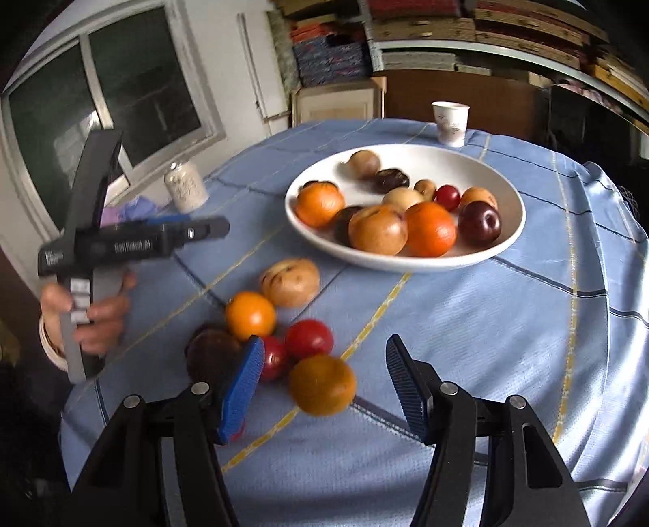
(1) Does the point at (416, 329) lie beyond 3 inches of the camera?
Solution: Yep.
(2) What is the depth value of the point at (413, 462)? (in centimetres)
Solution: It's about 10.5 centimetres away.
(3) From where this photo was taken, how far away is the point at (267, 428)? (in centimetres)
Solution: Maybe 13.4 centimetres.
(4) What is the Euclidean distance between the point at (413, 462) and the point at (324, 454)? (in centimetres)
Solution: Close to 5.1 centimetres.
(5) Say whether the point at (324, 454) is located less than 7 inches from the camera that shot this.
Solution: Yep.
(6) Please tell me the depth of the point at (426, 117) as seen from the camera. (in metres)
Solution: I'd estimate 1.016 metres.
